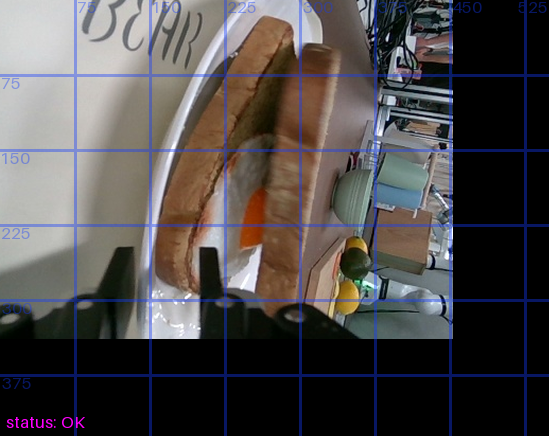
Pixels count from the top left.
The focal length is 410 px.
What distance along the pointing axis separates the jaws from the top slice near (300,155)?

Around 7 millimeters forward.

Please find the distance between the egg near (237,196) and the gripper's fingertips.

I estimate 52 millimeters.

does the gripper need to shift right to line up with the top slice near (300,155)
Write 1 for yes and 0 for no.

1

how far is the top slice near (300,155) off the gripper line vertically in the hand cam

The top slice near (300,155) is 46 millimeters up.

